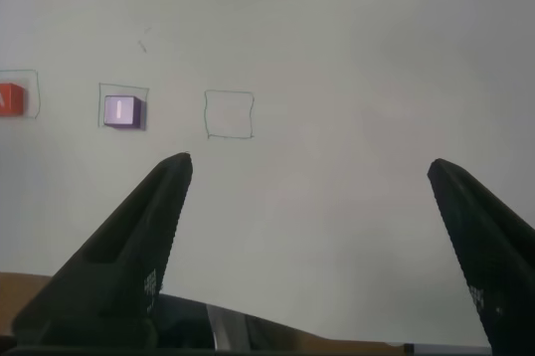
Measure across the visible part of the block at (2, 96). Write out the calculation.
True size: about 3.1 cm
Edge pixels: (2, 84), (2, 115)
Size in the image = 115 - 84 = 31 px
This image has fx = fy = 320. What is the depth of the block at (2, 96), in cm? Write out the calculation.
Distance = focal length * true size / size in the image = 320 * 3.1 / 31 = 32.0 cm
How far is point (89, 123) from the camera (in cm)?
33.1
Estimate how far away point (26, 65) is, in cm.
33.3
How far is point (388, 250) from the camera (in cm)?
32.7
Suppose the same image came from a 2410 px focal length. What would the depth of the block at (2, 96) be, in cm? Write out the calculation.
Distance = focal length * true size / size in the image = 2410 * 3.1 / 31 = 241.0 cm
